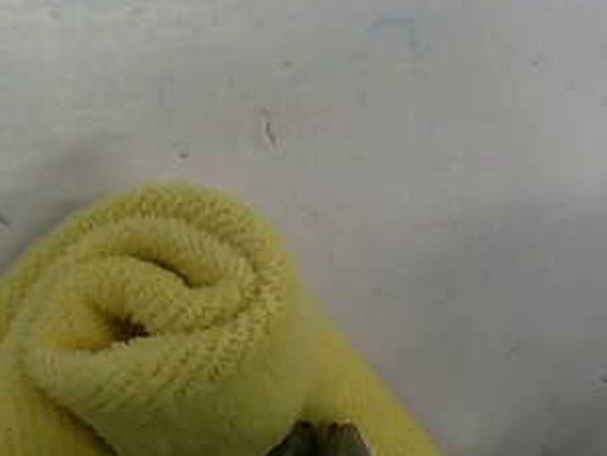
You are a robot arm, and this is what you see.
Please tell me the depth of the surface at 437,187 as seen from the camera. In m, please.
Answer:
0.178
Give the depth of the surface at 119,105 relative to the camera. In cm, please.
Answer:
13.5
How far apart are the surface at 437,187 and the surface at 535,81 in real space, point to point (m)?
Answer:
0.041
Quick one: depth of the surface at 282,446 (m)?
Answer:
0.126
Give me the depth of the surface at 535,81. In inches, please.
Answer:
7.6
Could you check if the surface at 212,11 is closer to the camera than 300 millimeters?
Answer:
Yes
